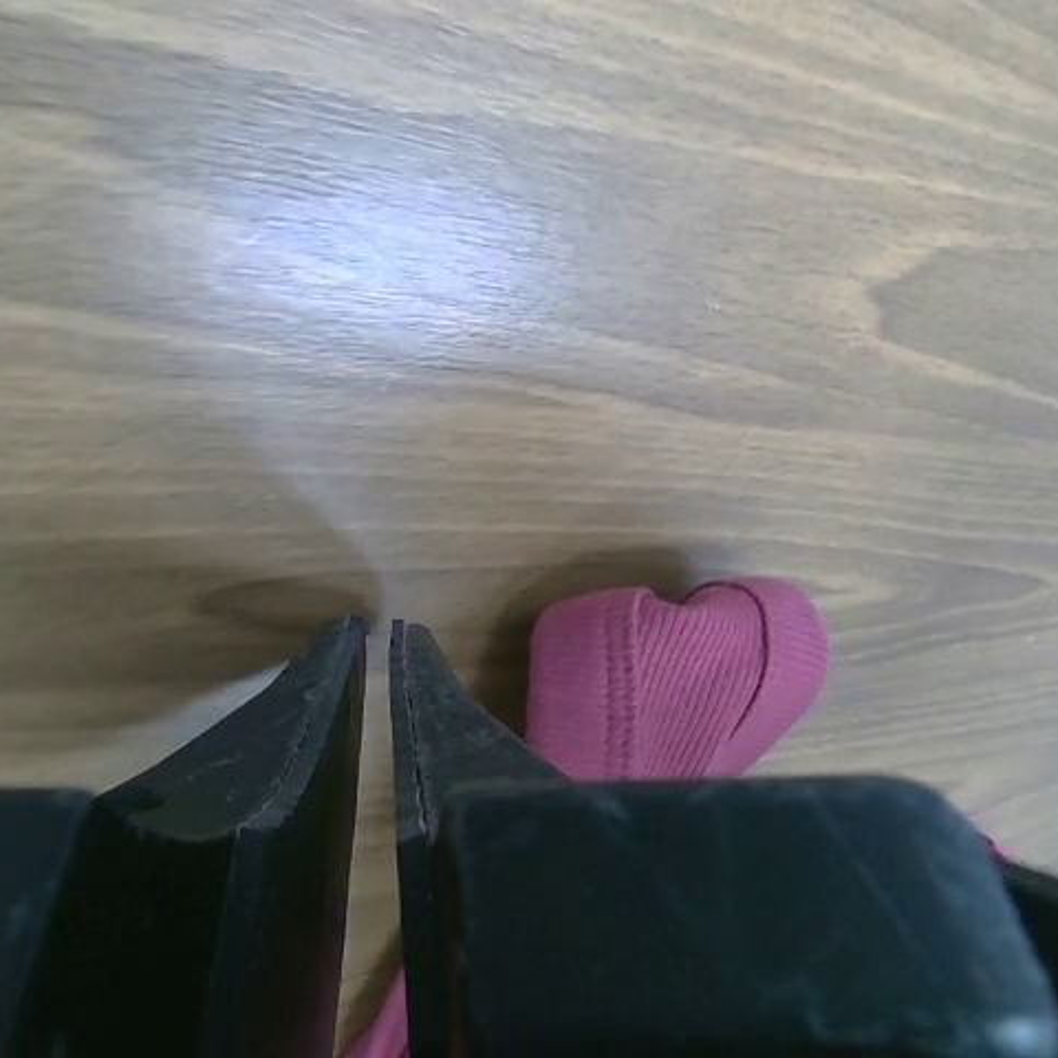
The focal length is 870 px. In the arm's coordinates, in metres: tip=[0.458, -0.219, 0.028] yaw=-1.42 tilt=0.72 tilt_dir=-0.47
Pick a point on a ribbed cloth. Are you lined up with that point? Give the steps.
Ribbed cloth: pixel (651, 688)
Spot straight below the gripper: (358, 620)
Offset right in the picture: about 0.045 m
Offset up in the picture: about -0.012 m
Picture right, in the arm's axes = (cos(yaw), sin(yaw)) = (cos(-1.42), sin(-1.42)) = (0.150, -0.989)
Picture up, in the arm's axes = (-sin(yaw), cos(yaw)) = (0.989, 0.150)
Move = offset right * picture right + offset up * picture up = 0.045 * (0.150, -0.989) + (-0.012) * (0.989, 0.150) = (-0.005, -0.046) m
Goal = tip + move = (0.458, -0.219) + (-0.005, -0.046) = (0.453, -0.265) m
Length of the move = sqrt((-0.005)^2 + (-0.046)^2) = 0.046 m
Lined up (within 0.02 m)? 0.046 >= 0.02, so no
